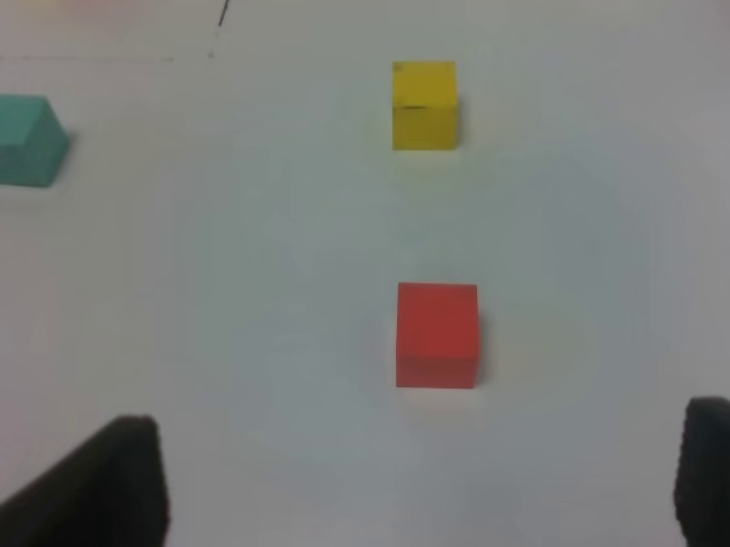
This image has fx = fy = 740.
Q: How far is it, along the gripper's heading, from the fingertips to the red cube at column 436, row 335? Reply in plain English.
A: For the fingertips to be even with the red cube at column 436, row 335, the arm must advance 0.215 m.
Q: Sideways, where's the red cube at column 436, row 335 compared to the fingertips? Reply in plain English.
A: The sideways correction needed to align the end effector with the red cube at column 436, row 335 is 0.027 m right.
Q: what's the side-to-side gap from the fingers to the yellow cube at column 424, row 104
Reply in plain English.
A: The left/right displacement of the yellow cube at column 424, row 104 relative to the tool tip is 0.029 m right.
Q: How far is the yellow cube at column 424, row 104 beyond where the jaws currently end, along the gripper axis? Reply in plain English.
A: Ignoring sideways offset, the yellow cube at column 424, row 104 is ahead of the fingertips along the gripper's axis by 0.350 m.
